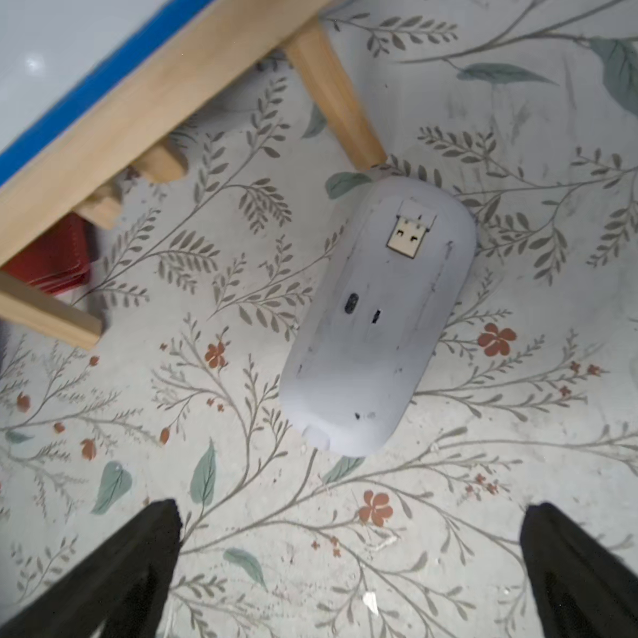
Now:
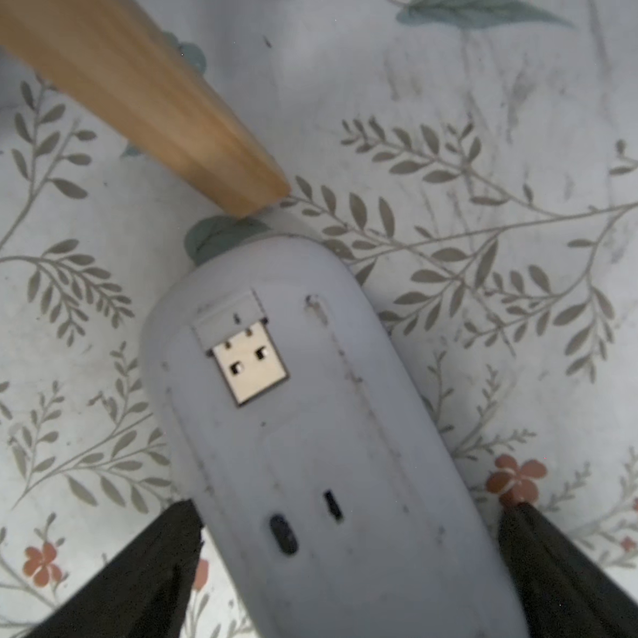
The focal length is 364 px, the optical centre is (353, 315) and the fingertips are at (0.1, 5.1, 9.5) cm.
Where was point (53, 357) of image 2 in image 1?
[245, 239]
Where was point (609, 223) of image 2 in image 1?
[568, 192]
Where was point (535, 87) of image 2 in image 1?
[530, 115]
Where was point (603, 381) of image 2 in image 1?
[557, 285]
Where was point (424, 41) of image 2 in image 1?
[470, 89]
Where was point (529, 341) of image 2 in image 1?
[513, 256]
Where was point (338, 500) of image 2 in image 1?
[380, 316]
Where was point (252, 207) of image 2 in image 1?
[366, 166]
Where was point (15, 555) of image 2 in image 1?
[202, 348]
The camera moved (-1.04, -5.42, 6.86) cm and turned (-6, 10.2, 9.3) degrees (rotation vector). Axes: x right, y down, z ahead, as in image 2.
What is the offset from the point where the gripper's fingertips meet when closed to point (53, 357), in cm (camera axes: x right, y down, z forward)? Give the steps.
In image 1: (245, 239)
Lens distortion: small, but non-square pixels can throw off triangulation
Depth ≈ 10.2 cm
Right of the camera = (x − centre x) × depth ÷ focal length = (53 − 353) × 10.2 ÷ 364 = -8.4 cm
Down from the camera = (y − centre y) × depth ÷ focal length = (357 − 315) × 10.2 ÷ 364 = 1.2 cm
Offset = (right, down, depth) − fingertips = (-8.4, 1.2, 10.2) − (0.1, 5.1, 9.5) = (-8.5, -3.9, 0.7) cm
If I closed now, would that point be between the fingertips? no
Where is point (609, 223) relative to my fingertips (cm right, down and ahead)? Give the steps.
In image 1: (568, 192)
Lens distortion: small
Without the rotation = (568, 192) rotated by (6, -10.2, -9.3) degrees = (472, 132)
Shift in x = 472 − 609 = -137 px
Pixels from centre = 472 − 353 = 119 px
Depth = (focal length × move right − pixels from centre × move ahead) ÷ shift = (364 × (-1.04) − 119 × 6.86) ÷ (-137) = (-378.56 − 816.34) ÷ (-137) = -1194.9 ÷ (-137) = 8.7 cm
Right of the camera = (x − centre x) × depth ÷ focal length = (609 − 353) × 8.7 ÷ 364 = 6.1 cm
Down from the camera = (y − centre y) × depth ÷ focal length = (223 − 315) × 8.7 ÷ 364 = -2.2 cm
Offset = (right, down, depth) − fingertips = (6.1, -2.2, 8.7) − (0.1, 5.1, 9.5) = (6.0, -7.3, -0.8) cm
If I closed now, would that point be between the fingertips? no
